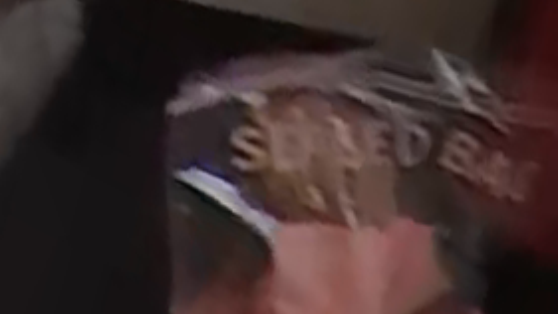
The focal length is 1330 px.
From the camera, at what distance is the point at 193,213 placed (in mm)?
749

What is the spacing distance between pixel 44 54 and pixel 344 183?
1.438ft

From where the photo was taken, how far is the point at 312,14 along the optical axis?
1.310 metres

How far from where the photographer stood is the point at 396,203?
0.763 m

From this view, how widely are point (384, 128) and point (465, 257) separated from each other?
136 millimetres

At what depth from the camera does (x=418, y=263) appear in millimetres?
808

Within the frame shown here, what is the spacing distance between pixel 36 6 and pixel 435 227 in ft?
1.555

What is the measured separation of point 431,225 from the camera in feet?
2.597

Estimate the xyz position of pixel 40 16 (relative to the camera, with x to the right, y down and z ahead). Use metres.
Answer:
(-0.202, -0.119, 1.127)

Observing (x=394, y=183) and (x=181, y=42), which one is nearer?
(x=394, y=183)

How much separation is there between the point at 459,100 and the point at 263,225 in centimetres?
13.5

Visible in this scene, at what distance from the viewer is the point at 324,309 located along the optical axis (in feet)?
2.556

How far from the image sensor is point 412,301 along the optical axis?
2.730 feet

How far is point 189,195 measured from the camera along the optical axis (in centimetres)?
74.5

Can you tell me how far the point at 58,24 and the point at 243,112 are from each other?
0.419 meters

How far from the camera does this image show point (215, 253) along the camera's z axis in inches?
30.50

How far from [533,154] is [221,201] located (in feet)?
0.747

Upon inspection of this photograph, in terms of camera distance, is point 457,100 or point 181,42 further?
point 181,42

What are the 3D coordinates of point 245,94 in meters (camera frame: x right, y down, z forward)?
(-0.019, -0.034, 0.735)

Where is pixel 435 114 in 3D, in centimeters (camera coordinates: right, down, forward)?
(9.0, -2.4, 77.5)
